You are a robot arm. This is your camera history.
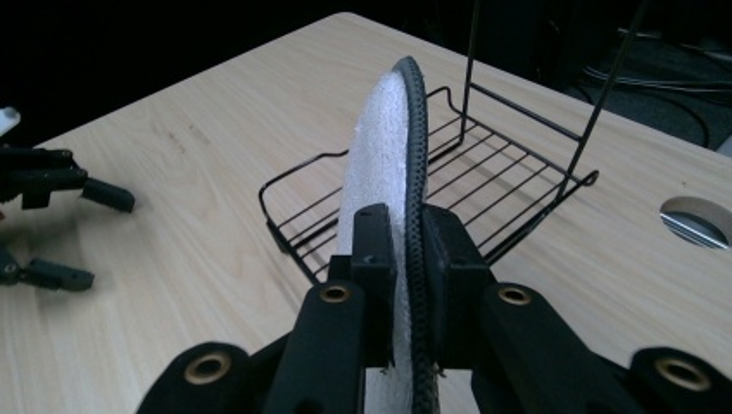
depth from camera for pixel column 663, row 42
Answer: It's 158 centimeters away.
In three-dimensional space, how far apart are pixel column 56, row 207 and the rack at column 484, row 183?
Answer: Around 41 centimeters, point to point.
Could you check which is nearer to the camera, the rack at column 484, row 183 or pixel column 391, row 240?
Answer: The nearer one is pixel column 391, row 240.
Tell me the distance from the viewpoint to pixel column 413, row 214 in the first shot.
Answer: Depth: 10 centimeters.
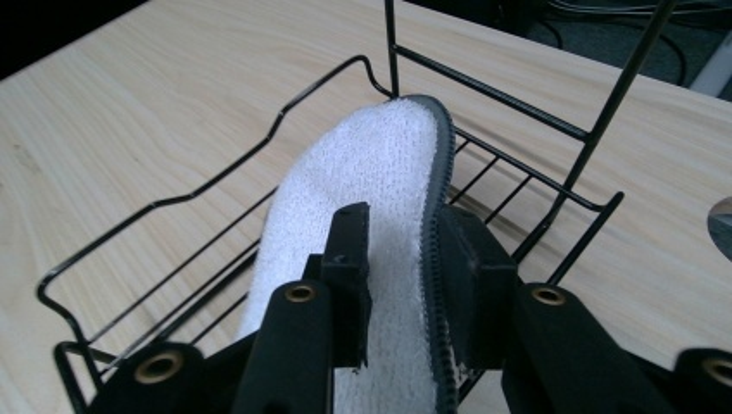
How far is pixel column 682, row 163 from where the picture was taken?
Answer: It's 20 centimeters away.
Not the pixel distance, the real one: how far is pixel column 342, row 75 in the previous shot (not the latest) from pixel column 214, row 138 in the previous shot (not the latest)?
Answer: Roughly 17 centimeters.
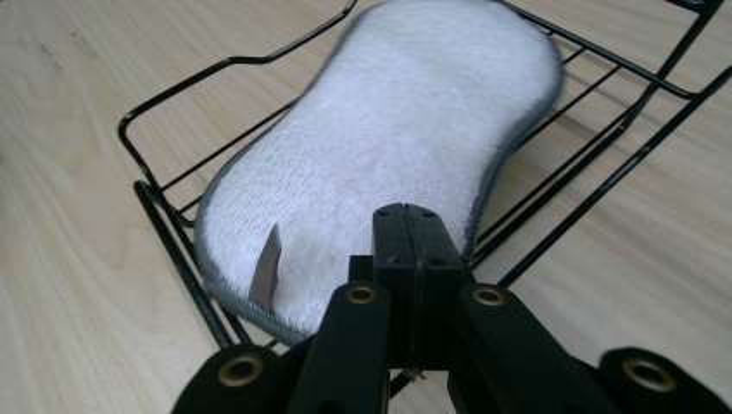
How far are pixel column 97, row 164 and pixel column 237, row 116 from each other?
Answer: Around 9 centimeters.
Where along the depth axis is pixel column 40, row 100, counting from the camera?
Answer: Somewhere near 26 centimeters.
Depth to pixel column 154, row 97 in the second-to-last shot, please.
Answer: Estimated at 31 centimeters.
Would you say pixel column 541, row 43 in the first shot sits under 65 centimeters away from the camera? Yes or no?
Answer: no
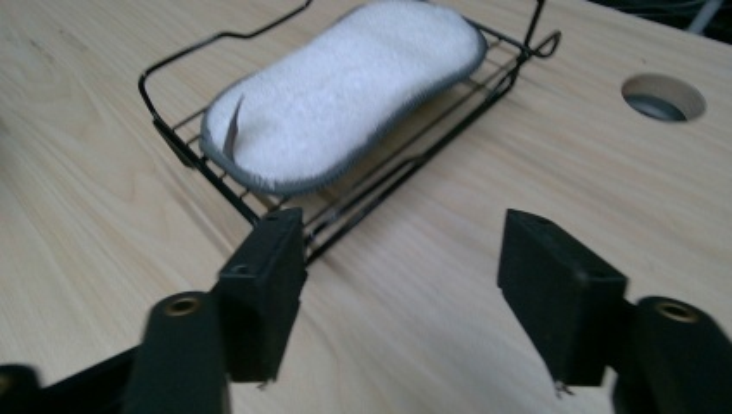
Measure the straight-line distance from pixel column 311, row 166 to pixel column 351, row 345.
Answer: The distance is about 8 centimeters.
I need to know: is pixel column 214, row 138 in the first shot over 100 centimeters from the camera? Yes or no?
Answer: no
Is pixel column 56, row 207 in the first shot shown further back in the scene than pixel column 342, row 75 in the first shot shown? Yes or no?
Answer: no
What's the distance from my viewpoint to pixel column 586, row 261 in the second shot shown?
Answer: Its depth is about 18 centimeters.
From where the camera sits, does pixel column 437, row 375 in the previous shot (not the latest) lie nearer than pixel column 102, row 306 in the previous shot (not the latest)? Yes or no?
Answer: yes
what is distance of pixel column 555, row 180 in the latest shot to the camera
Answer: Pixel column 555, row 180 in the latest shot sits about 21 centimeters away.
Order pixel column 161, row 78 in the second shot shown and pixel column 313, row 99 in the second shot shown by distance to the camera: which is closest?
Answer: Pixel column 313, row 99 in the second shot shown is in front.
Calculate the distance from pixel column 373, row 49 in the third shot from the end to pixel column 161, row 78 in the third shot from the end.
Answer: It's about 18 centimeters.
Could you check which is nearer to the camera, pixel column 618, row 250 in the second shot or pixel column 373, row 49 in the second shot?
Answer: The nearer one is pixel column 618, row 250 in the second shot.
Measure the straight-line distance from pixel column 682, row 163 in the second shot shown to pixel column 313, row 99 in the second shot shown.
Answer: 23 centimeters or so.
